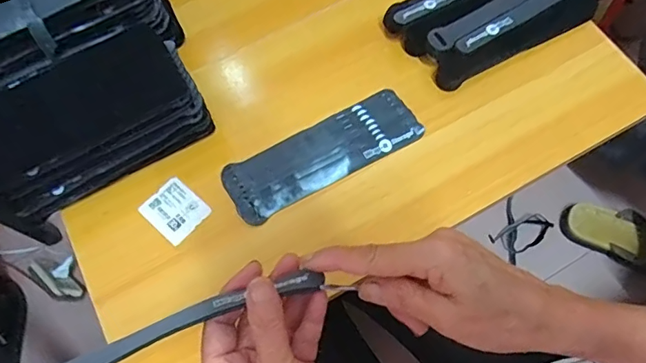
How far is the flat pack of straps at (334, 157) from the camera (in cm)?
47.9
